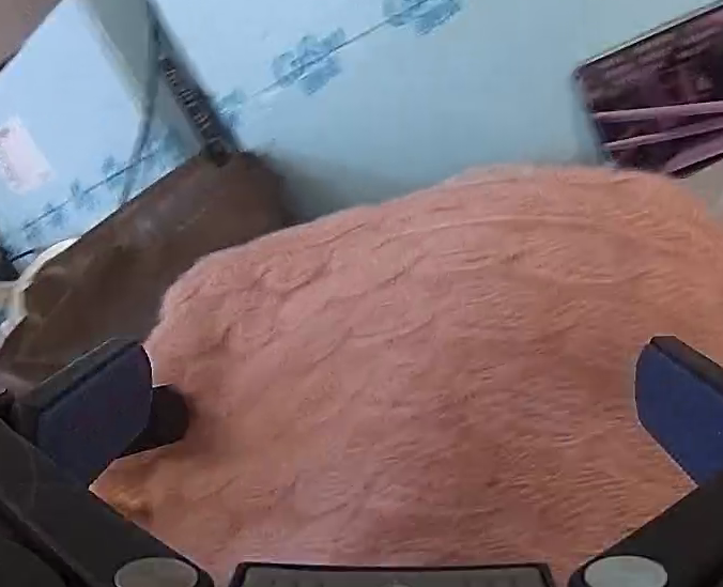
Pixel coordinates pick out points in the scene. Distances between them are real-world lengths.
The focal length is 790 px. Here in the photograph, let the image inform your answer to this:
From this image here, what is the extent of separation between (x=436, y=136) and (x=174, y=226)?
0.173 m

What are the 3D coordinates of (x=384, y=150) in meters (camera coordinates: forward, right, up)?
(0.478, 0.014, 0.086)

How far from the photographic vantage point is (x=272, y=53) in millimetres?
474

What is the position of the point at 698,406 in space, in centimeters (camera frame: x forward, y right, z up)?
(10.7, 4.8, -1.8)

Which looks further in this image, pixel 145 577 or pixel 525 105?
pixel 525 105

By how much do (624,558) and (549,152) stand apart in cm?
39.3

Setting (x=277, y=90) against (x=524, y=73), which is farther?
(x=277, y=90)

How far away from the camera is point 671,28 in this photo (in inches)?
14.17

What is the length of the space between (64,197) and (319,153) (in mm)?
376

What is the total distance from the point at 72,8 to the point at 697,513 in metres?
0.584

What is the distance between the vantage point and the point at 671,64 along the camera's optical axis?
364 millimetres

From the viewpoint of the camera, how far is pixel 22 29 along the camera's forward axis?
2353 millimetres

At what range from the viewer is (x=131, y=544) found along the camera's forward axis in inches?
2.64

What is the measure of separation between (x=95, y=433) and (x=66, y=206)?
0.715 m

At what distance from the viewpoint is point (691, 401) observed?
0.110 m

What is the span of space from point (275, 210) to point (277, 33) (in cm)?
10.8

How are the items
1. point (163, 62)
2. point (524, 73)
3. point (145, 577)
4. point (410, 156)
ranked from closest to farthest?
1. point (145, 577)
2. point (524, 73)
3. point (410, 156)
4. point (163, 62)

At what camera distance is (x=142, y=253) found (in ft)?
1.623

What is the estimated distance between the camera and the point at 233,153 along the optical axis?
50.1 cm

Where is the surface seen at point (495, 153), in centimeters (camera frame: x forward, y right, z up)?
(44.7, 7.7, 7.9)

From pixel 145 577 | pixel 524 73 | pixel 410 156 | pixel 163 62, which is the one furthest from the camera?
pixel 163 62

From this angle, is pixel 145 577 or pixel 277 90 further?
pixel 277 90

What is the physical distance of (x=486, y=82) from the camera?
0.427 metres
